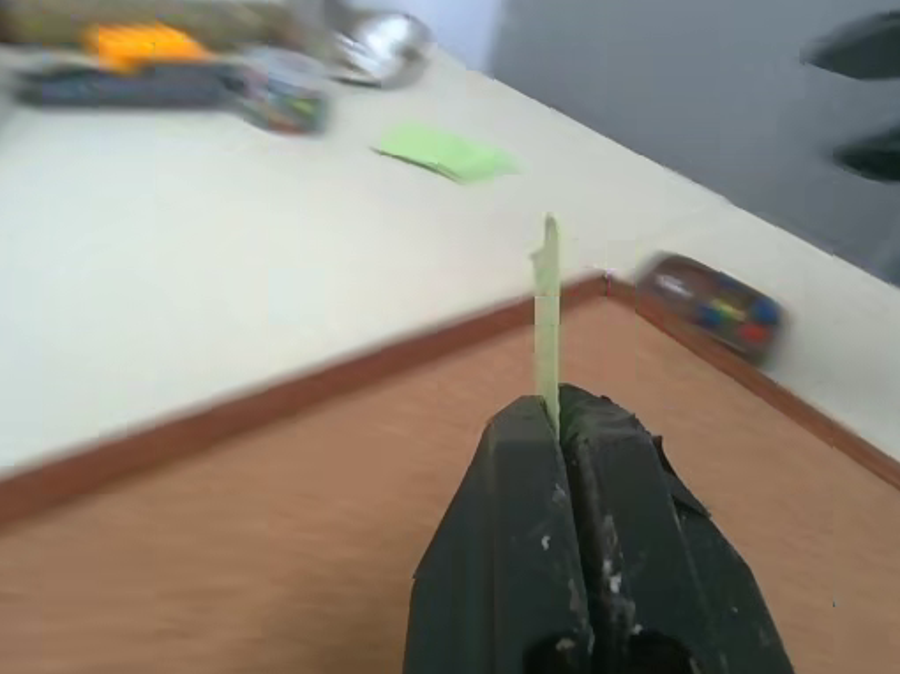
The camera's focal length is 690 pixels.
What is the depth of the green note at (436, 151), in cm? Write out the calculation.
True size ≈ 9.2 cm
Edges: (385, 135), (501, 172)
Size in pixels = √((501 - 385)² + (172 - 135)²) = 122 px
Distance = focal length × true size / size in pixels = 690 × 9.2 / 122 = 52.0 cm
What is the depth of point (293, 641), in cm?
17.5
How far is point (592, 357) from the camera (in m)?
0.331
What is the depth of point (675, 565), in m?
0.060
